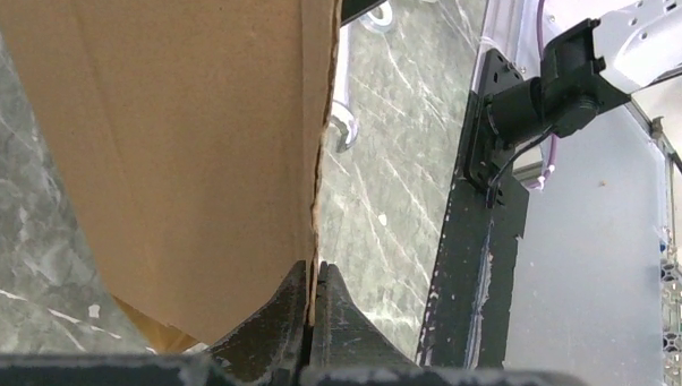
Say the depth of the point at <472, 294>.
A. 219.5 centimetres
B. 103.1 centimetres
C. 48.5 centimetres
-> C. 48.5 centimetres
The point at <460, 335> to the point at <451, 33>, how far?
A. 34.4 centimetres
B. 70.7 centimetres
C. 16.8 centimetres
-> A. 34.4 centimetres
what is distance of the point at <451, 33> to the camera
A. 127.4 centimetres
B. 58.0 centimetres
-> B. 58.0 centimetres
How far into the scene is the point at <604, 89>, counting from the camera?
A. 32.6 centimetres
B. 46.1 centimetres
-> B. 46.1 centimetres
